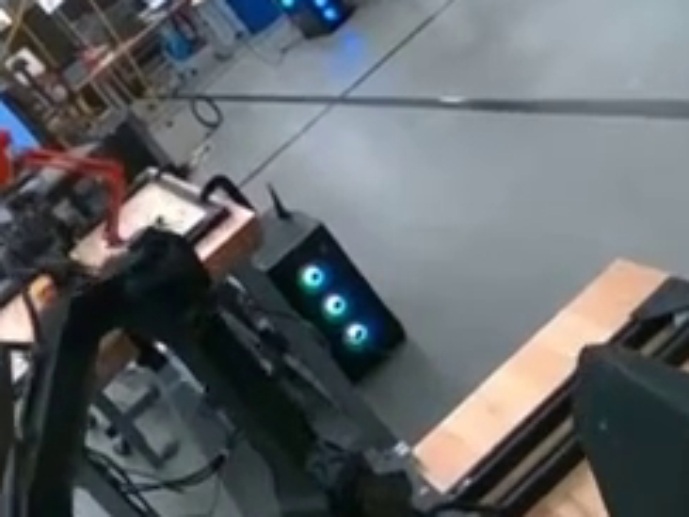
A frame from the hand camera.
### Need depth of the surface at [512, 117] from the camera. In centimetres, please. Round it. Number only.
381

### I'd like the distance from the camera to the surface at [520, 411]. In centimetres, please. Round it. Number only.
96

### Camera distance of the surface at [484, 238], in centimetres? Round it. Number only.
318

### whats closer to the camera the surface at [289, 289] or the surface at [258, 515]
surface at [258, 515]

